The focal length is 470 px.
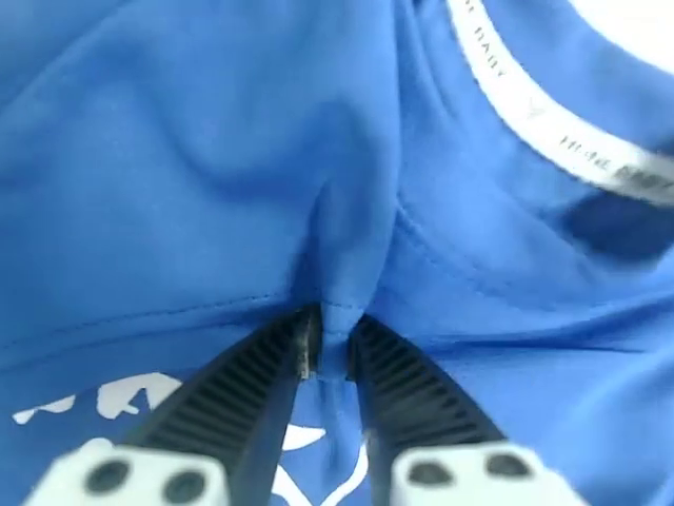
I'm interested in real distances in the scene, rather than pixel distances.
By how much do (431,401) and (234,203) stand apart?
2.70 inches

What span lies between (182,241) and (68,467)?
6.4 cm

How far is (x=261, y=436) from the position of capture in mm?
91

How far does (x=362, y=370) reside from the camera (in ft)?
0.352

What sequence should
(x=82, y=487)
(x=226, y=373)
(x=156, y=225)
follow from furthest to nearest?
(x=156, y=225)
(x=226, y=373)
(x=82, y=487)

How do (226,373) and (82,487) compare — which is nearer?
(82,487)

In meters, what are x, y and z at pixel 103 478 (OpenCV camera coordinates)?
(-0.037, 0.034, 0.072)

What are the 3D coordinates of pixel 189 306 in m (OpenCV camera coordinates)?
(-0.043, 0.014, 0.129)

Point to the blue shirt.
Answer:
(212, 158)

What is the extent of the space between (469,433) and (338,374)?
5.0 cm

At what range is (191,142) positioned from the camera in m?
0.117

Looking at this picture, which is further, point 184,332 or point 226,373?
point 184,332

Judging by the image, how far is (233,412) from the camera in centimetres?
9.2

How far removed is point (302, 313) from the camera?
0.411ft

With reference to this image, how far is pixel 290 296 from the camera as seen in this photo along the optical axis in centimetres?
13.1

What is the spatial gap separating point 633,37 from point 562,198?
0.038m

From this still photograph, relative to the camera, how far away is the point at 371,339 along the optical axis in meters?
0.118

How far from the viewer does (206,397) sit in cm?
9.5
